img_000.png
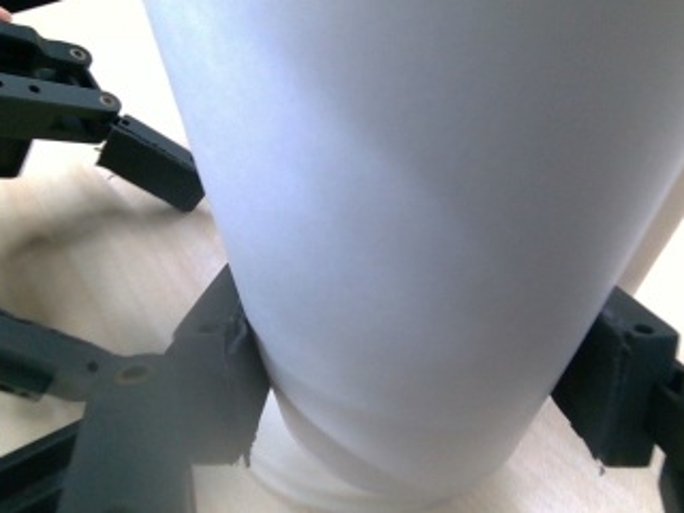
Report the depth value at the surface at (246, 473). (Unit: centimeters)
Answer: 13.0
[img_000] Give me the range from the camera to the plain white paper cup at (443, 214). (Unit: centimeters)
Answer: 4.2
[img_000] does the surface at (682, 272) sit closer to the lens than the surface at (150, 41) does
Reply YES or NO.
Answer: YES
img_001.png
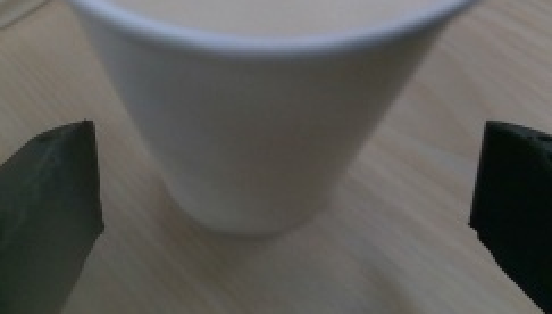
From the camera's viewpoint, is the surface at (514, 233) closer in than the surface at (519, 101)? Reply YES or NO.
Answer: YES
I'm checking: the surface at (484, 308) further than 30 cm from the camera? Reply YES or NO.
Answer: NO
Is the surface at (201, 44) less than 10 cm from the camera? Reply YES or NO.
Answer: YES
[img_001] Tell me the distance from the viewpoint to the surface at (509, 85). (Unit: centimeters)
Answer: 17.3
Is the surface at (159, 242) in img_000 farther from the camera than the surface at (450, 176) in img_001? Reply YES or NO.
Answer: YES
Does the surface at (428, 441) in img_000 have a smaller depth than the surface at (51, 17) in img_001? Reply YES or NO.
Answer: YES
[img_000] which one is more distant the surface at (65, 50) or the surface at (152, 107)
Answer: surface at (152, 107)
